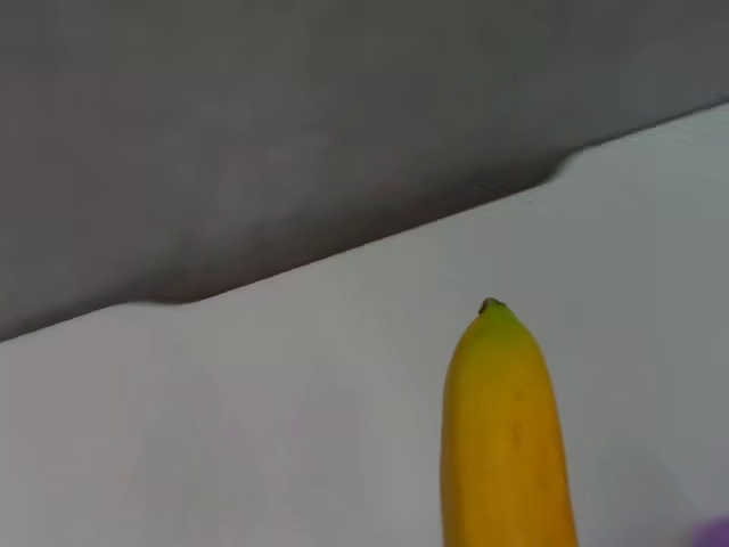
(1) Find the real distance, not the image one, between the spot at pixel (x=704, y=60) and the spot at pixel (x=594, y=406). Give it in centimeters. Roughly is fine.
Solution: In the real scene, the spot at pixel (x=704, y=60) and the spot at pixel (x=594, y=406) are separated by 33 cm, point to point.
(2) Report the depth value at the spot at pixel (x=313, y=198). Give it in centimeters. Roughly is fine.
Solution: The camera is separated from the spot at pixel (x=313, y=198) by 53 cm.
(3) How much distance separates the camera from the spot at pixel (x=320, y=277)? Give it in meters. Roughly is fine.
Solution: The spot at pixel (x=320, y=277) sits 0.51 m from the camera.
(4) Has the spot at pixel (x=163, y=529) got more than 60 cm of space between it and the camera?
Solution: No.
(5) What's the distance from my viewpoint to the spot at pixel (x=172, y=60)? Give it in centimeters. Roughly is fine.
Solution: The camera sees the spot at pixel (x=172, y=60) at a depth of 42 cm.
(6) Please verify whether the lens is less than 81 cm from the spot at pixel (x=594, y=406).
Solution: Yes.
